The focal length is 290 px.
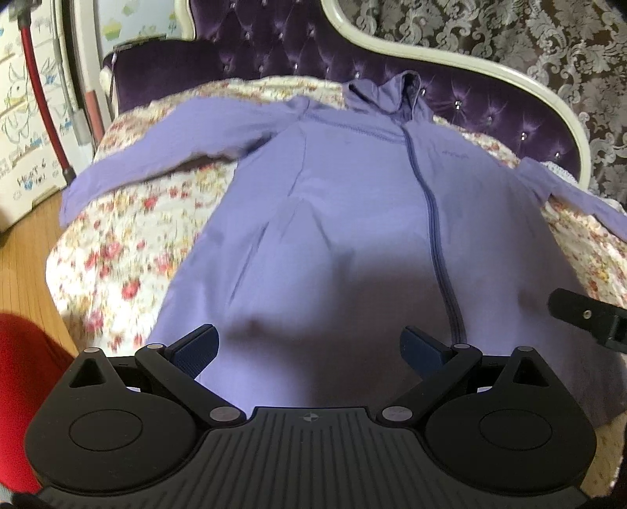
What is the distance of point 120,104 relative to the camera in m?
0.565

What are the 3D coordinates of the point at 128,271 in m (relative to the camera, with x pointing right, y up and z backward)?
(-0.181, -0.012, -0.250)

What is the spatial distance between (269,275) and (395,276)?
0.097 m

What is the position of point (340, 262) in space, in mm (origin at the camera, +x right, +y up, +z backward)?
(22, -3, -222)

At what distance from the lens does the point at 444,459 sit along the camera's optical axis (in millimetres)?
42

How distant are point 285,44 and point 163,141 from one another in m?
0.601

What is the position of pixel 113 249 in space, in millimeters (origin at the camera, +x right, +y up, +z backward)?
(-217, 11, -268)

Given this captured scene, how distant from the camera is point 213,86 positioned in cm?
59.6

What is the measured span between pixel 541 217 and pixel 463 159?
0.151 m

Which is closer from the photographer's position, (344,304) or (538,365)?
(538,365)

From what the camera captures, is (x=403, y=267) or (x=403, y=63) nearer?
(x=403, y=267)

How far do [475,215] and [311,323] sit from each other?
22.9 centimetres

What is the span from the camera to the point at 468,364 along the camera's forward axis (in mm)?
79

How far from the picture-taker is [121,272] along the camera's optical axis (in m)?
0.249

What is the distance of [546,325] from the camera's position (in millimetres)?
191

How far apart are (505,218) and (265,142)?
0.310 m

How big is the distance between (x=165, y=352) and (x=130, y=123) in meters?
0.617

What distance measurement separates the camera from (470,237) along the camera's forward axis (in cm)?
26.3

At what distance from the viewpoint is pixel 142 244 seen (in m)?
0.271

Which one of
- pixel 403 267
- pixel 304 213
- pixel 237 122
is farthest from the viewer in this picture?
pixel 237 122

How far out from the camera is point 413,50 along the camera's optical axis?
0.585 meters

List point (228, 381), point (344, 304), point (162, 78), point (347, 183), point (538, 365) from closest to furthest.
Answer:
point (538, 365) < point (228, 381) < point (344, 304) < point (347, 183) < point (162, 78)

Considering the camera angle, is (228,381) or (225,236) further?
(225,236)
